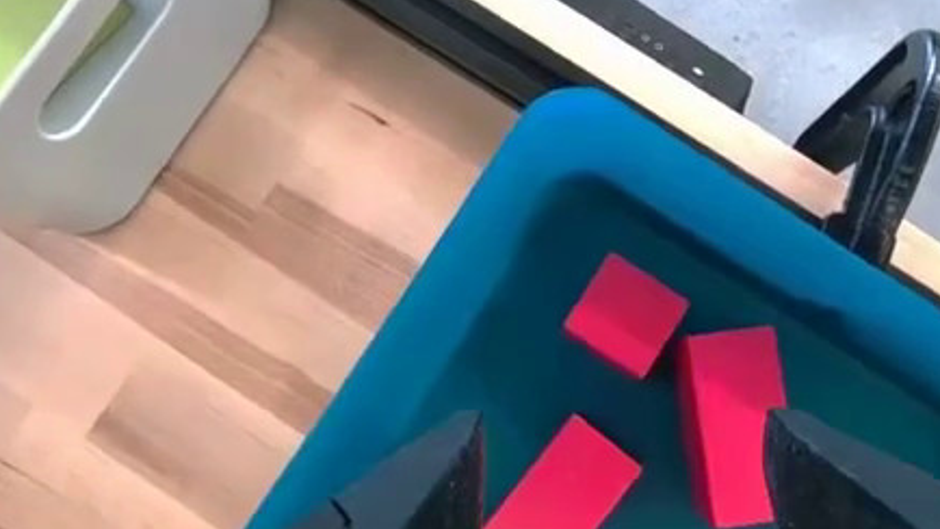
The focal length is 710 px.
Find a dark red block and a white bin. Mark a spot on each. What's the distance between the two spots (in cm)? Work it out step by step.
Dark red block: at (728, 360), depth ≈ 22.4 cm
White bin: at (59, 159), depth ≈ 20.9 cm
Difference across the image ≈ 21.3 cm
Depth difference = 22.4 − 20.9 = 1.5 cm
Total distance = √(difference across the image² + depth difference²) = √(21.3² + 1.5²) = 21.4 cm
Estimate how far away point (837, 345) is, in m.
0.253
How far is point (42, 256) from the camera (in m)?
0.257
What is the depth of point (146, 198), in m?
0.260
